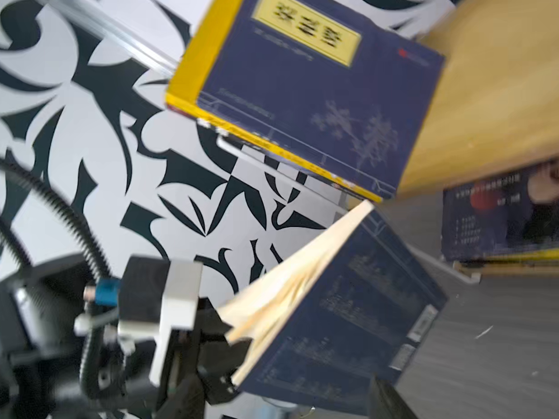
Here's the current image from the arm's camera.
- How long is the yellow label physically in cm?
- Roughly 9.2 centimetres.
- Before the grasp: does the yellow label fit within a 1.3 centimetres grip aperture? Yes or no?
- No.
